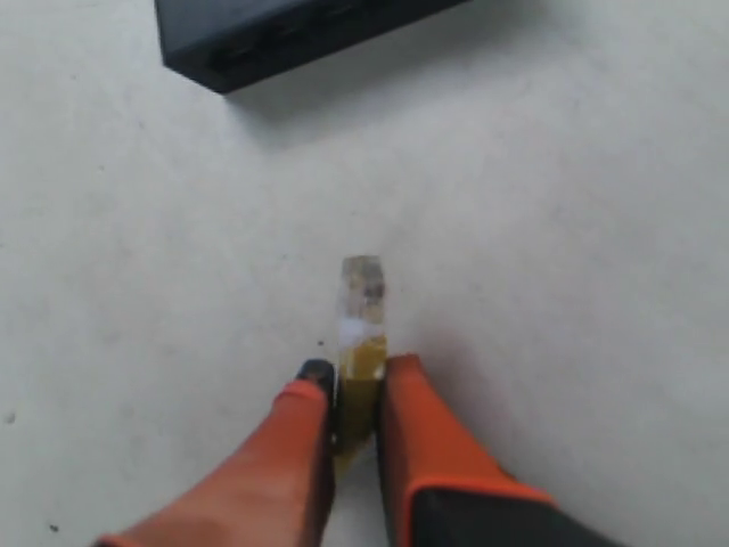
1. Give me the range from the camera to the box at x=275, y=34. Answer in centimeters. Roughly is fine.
13 centimeters
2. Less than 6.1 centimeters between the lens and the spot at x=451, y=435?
no
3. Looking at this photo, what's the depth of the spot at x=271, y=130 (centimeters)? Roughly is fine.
15 centimeters
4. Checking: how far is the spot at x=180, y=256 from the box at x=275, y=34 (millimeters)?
67 millimeters
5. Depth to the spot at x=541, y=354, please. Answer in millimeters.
124 millimeters
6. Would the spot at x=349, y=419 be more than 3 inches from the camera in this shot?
yes
